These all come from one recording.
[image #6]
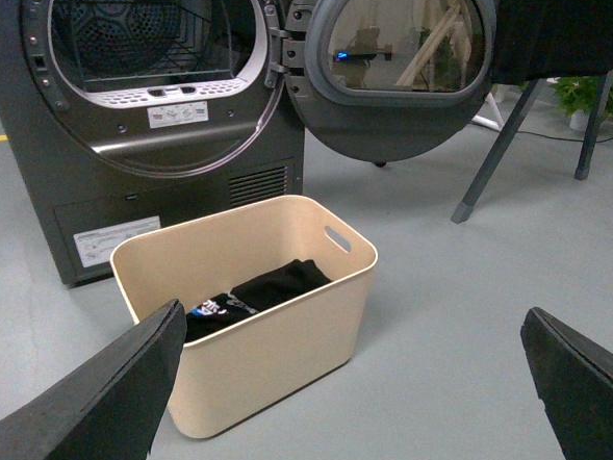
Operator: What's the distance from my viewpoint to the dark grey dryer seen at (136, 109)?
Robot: approximately 0.831 m
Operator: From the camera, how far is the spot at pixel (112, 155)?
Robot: approximately 0.830 m
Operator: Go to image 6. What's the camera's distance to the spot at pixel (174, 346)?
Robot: approximately 0.094 m
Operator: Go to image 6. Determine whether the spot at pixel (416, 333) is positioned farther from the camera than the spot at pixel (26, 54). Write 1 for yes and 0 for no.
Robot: 1
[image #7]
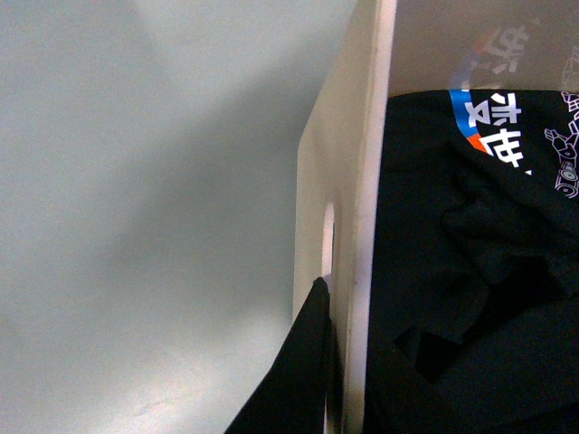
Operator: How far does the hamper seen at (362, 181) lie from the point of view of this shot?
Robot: approximately 0.066 m
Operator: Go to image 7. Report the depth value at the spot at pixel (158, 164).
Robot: approximately 0.316 m
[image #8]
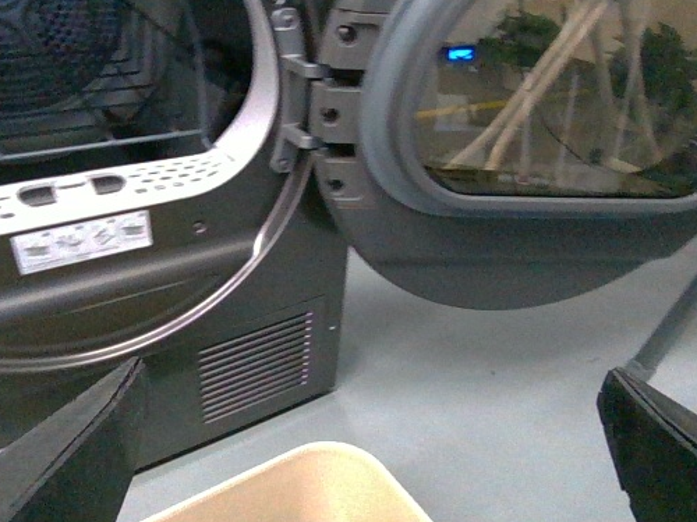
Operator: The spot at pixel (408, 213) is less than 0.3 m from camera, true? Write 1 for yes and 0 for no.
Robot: 0
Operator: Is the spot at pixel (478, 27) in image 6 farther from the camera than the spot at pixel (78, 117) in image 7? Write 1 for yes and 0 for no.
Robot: 1
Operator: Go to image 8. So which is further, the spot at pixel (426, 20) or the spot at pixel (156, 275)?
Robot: the spot at pixel (156, 275)
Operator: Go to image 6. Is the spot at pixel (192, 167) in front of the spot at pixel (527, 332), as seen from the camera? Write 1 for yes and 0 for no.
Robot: 0
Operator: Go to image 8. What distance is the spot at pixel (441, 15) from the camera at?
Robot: approximately 0.451 m
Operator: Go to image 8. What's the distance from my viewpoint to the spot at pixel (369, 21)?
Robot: approximately 0.467 m
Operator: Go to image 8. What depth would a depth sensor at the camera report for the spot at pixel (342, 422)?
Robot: approximately 0.776 m
